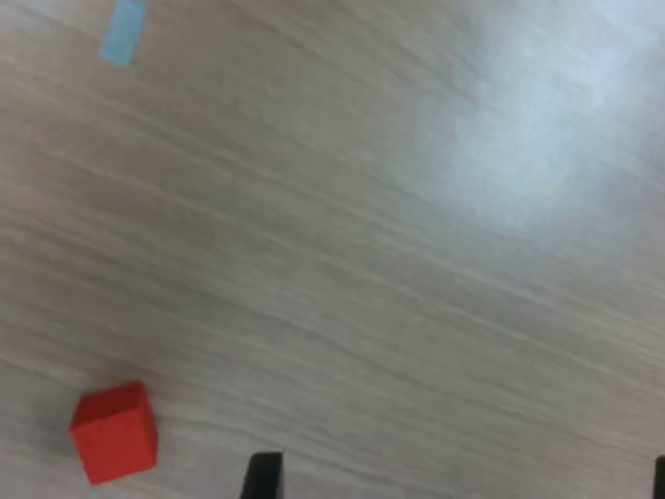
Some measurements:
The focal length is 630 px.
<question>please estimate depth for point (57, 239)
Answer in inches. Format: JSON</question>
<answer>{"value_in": 10}</answer>
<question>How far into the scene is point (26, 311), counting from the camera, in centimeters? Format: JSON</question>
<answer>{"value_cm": 25}</answer>
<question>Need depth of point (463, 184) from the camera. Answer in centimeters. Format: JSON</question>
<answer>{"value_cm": 27}</answer>
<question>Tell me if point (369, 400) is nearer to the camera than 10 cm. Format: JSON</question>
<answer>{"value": false}</answer>
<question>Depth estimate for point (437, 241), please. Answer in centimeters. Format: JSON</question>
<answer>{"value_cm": 28}</answer>
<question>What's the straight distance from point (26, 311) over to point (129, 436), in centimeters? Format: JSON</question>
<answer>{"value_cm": 6}</answer>
